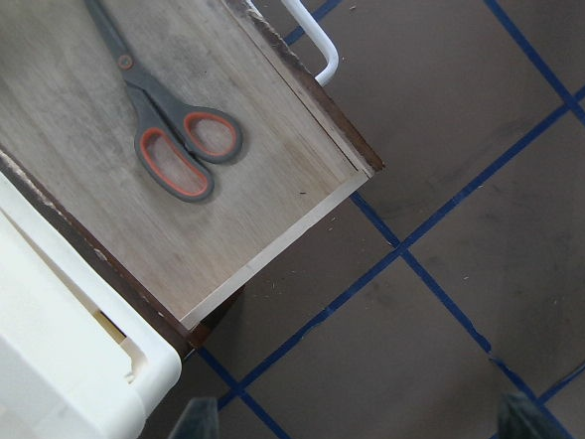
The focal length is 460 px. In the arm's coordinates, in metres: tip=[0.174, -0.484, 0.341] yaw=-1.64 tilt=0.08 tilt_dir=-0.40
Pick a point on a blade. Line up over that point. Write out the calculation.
Blade: at (113, 40)
Going straight down, the gripper lands at: (324, 279)
Error right in the image ~ -0.165 m
Error up in the image ~ 0.212 m
Image right, in the arm's axes = (cos(yaw), sin(yaw)) = (cos(-1.64), sin(-1.64)) = (-0.069, -0.998)
Image up, in the arm's axes = (-sin(yaw), cos(yaw)) = (0.998, -0.069)
Move = error right * image right + error up * image up = -0.165 * (-0.069, -0.998) + 0.212 * (0.998, -0.069) = (0.223, 0.150) m
Goal = tip + move = (0.174, -0.484) + (0.223, 0.150) = (0.397, -0.334) m
Distance to move = sqrt(0.223**2 + 0.150**2) = 0.269 m
Lined up already (within 0.02 m)? 0.269 >= 0.02, so no
